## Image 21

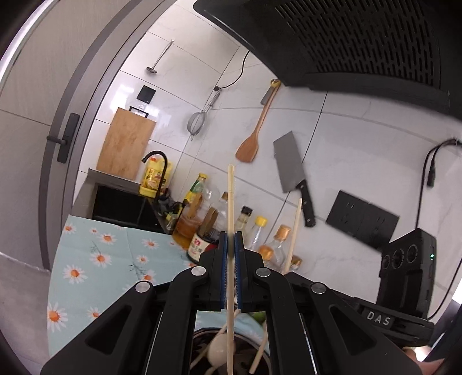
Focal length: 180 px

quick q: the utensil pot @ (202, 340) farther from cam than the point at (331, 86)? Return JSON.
{"result": false}
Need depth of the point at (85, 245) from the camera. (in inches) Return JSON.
{"result_in": 13.7}
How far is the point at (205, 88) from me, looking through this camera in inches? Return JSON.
{"result_in": 39.4}
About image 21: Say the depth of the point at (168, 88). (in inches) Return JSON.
{"result_in": 34.4}
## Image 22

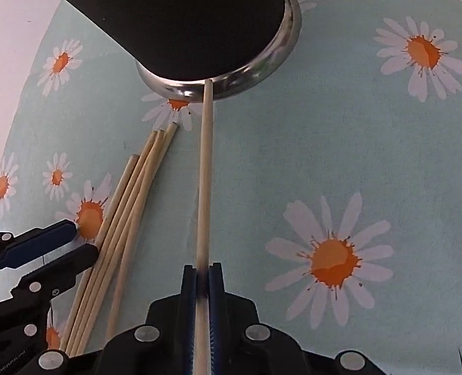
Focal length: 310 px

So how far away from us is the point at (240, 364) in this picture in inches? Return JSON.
{"result_in": 2.8}
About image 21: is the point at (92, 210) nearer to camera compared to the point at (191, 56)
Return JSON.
{"result": true}
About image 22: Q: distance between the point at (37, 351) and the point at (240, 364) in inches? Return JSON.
{"result_in": 4.2}
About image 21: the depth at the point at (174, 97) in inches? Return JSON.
{"result_in": 36.1}
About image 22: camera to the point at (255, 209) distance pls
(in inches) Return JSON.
{"result_in": 6.3}
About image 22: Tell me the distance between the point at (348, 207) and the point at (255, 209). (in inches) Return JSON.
{"result_in": 1.9}
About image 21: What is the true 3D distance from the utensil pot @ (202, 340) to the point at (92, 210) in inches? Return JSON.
{"result_in": 24.7}
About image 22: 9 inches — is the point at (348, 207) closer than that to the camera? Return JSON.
{"result": true}
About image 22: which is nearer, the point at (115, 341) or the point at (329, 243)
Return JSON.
{"result": "point at (115, 341)"}
